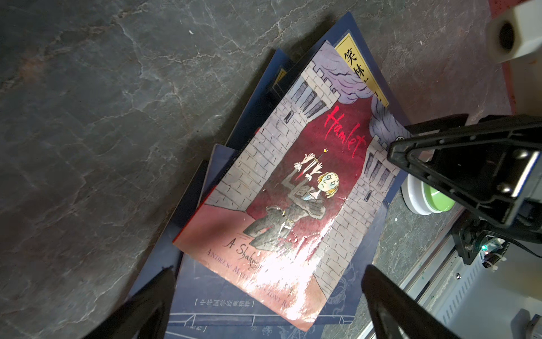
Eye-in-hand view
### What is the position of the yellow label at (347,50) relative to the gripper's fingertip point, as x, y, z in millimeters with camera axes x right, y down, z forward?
85, -170, 111

